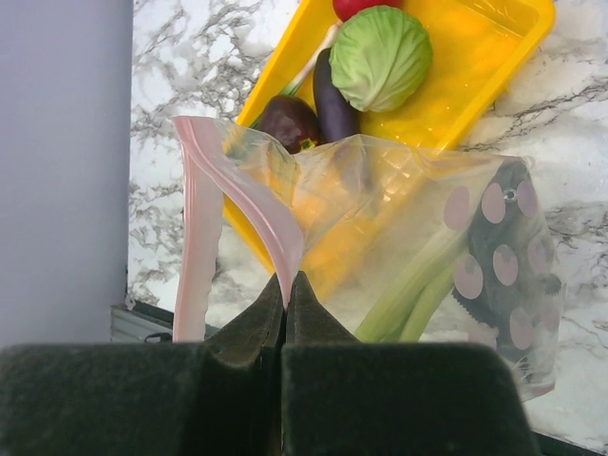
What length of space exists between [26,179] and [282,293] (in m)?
0.745

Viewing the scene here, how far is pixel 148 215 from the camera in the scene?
28.47 inches

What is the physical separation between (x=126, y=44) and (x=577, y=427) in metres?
0.970

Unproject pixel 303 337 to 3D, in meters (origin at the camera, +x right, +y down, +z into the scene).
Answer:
(-0.001, 0.024, 0.082)

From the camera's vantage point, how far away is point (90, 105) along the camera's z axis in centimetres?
74.3

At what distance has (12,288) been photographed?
2.156 ft

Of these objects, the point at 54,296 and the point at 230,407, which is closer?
the point at 230,407

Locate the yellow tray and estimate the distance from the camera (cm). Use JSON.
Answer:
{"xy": [475, 66], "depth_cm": 37.5}

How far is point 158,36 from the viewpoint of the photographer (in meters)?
0.695

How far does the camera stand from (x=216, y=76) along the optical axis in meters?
0.603

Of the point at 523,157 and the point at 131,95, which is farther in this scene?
the point at 131,95

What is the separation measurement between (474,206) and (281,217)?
15.1cm

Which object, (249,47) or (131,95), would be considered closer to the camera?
(249,47)

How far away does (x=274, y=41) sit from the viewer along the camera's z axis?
53.1 cm

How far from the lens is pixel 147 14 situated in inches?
28.13

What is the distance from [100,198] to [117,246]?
110 mm

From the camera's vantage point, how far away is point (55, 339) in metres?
0.721

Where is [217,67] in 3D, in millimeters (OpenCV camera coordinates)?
(-145, -263, 602)

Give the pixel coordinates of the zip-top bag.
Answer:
(399, 218)
